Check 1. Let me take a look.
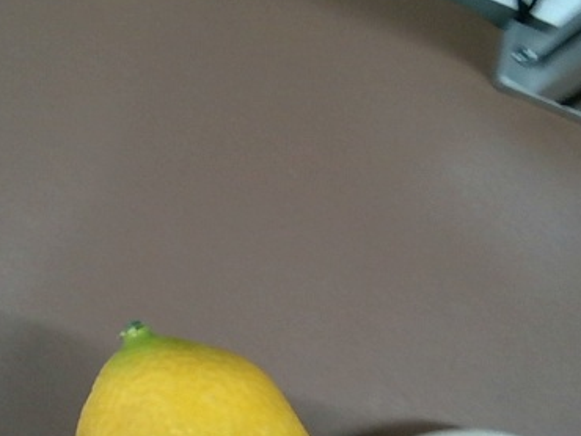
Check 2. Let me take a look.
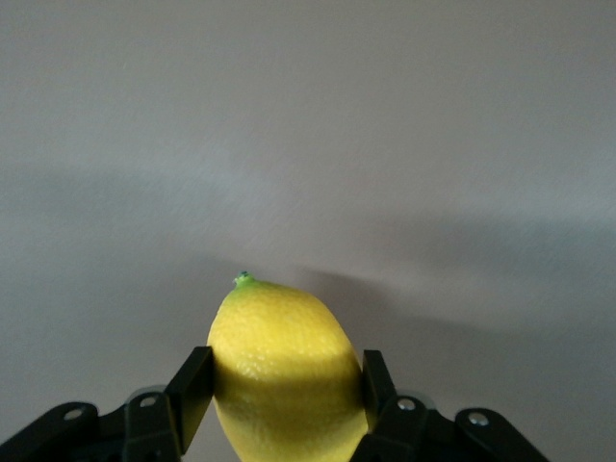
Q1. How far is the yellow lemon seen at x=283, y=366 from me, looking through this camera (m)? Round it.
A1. 0.14m

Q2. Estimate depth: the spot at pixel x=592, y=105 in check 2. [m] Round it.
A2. 0.21m

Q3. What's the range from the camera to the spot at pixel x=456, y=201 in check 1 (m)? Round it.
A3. 0.33m

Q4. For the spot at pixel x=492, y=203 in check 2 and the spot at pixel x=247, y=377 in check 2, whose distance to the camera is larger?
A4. the spot at pixel x=492, y=203 in check 2

